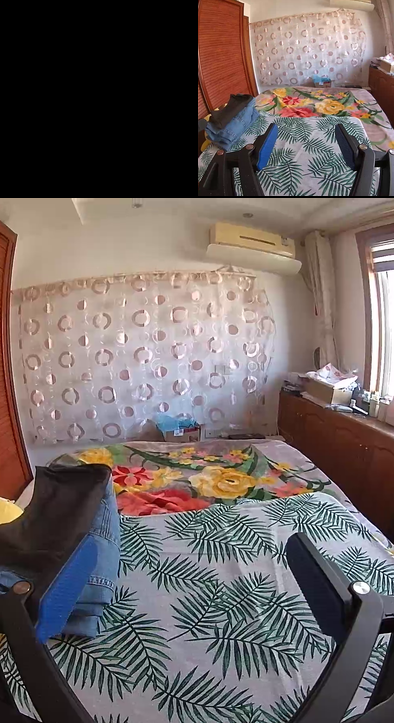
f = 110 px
Query: In this image, is the leaf-print sheet @ (307, 153) over 0.14 m away from the camera?
Result: Yes.
Query: In this image, is the spot at (348, 159) over 0.1 m away from the camera?
Result: No.
Query: In this image, is the spot at (241, 144) over 0.8 m away from the camera?
Result: No.
Query: In this image, is the spot at (267, 105) over 2.2 m away from the camera?
Result: No.
Query: In this image, is the spot at (295, 181) over 0.1 m away from the camera?
Result: Yes.
Query: In this image, is the spot at (356, 23) over 3 m away from the camera?
Result: No.
Query: What's the as-the-crow-flies distance from the spot at (267, 105) to the leaf-print sheet @ (307, 153) in meters? Just the number.
Result: 0.894
Query: Estimate depth: the spot at (371, 21). Measure in meters. Just the number.
Result: 1.367
